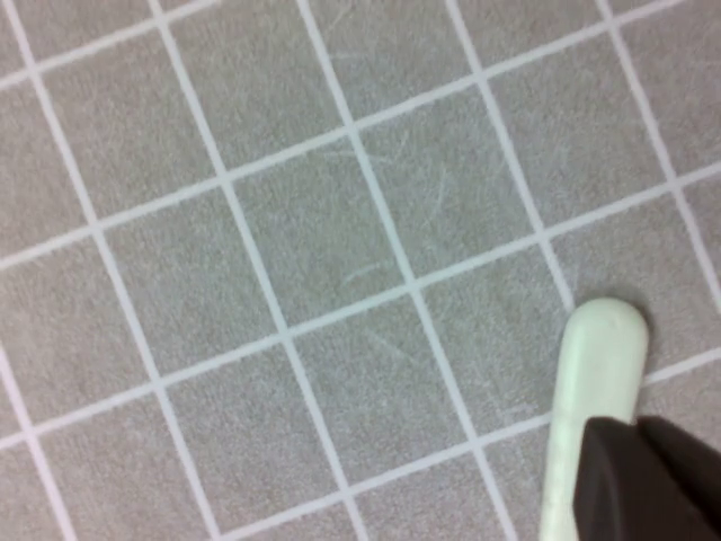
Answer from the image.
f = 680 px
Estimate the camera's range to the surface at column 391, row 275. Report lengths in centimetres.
19.3 cm
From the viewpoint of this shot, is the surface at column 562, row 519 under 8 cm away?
no
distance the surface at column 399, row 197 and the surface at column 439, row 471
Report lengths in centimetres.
7.8 cm
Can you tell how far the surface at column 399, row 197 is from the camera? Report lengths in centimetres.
19.3 cm
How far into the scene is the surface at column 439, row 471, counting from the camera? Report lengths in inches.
7.6 in
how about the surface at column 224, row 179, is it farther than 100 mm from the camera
yes
